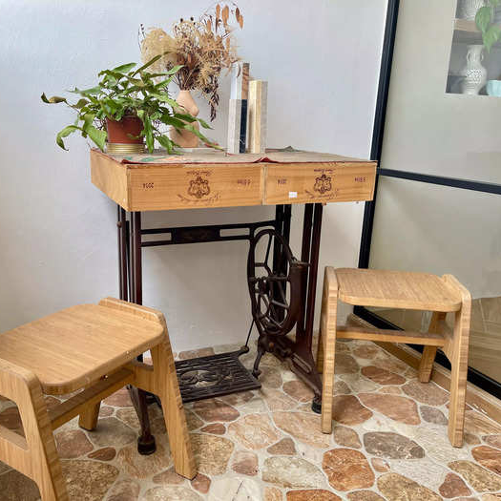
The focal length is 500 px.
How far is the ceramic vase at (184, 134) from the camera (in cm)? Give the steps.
Edge pixels: (183, 90), (184, 148)
Physical size ≈ 22.4 cm
Apparent size = sqrt((184 - 183)^2 + (148 - 90)^2) = 58 px
Depth = focal length * physical size / apparent size = 500 * 22.4 / 58 = 193.1 cm
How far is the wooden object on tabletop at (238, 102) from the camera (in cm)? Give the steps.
Edge pixels: (240, 61), (236, 153)
Physical size ≈ 34.4 cm
Apparent size = sqrt((240 - 236)^2 + (153 - 61)^2) = 92 px
Depth = focal length * physical size / apparent size = 500 * 34.4 / 92 = 187.0 cm
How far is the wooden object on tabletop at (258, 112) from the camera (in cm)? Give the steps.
Edge pixels: (257, 79), (256, 153)
Physical size ≈ 28.2 cm
Apparent size = sqrt((257 - 256)^2 + (153 - 79)^2) = 74 px
Depth = focal length * physical size / apparent size = 500 * 28.2 / 74 = 190.5 cm
